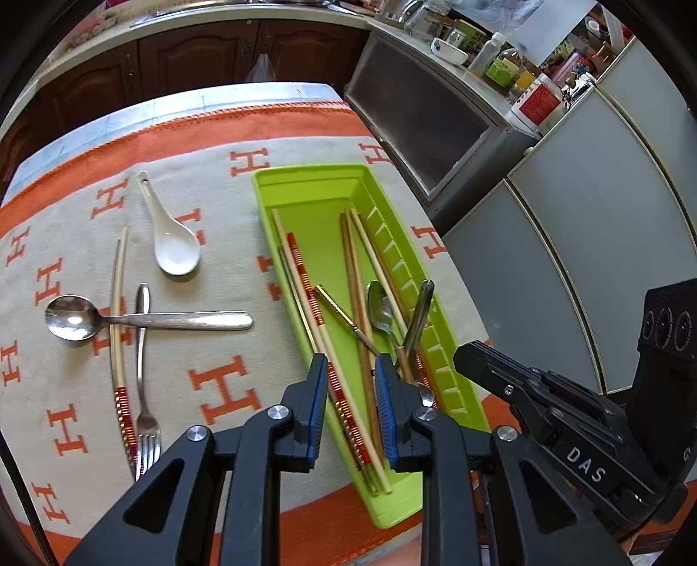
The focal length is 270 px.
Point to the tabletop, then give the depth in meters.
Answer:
(218, 244), 0.219 meters

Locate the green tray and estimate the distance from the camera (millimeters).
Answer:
[305,183], 241 millimeters

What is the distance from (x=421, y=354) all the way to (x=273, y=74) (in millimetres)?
928

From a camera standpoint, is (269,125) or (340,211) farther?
(269,125)

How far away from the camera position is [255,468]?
0.05 meters

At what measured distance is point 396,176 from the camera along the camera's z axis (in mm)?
331

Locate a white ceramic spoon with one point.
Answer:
[174,244]

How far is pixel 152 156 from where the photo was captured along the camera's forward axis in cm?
22.7

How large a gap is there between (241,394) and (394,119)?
809 mm

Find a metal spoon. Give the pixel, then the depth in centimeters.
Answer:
[379, 305], 23.5 centimeters

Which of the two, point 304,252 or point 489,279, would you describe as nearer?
point 304,252

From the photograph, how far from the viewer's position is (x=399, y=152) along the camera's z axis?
2.319 feet

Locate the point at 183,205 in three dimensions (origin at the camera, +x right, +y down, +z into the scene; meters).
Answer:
(-0.163, -0.090, 0.221)

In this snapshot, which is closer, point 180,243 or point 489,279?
point 180,243

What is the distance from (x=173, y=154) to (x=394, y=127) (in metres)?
0.66

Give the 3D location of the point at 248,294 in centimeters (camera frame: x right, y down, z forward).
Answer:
(-8.2, -0.1, 21.2)

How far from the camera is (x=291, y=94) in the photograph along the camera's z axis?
35.5 cm

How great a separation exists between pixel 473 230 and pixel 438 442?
65.3 cm

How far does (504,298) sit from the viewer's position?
58.0 cm

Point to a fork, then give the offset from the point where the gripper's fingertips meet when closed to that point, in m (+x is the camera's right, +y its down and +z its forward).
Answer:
(148,426), offset (-0.151, 0.065, 0.013)

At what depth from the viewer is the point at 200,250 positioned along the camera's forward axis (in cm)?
21.1

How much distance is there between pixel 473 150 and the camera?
507 mm

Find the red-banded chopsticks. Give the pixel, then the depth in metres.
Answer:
(305, 279), 0.227 metres
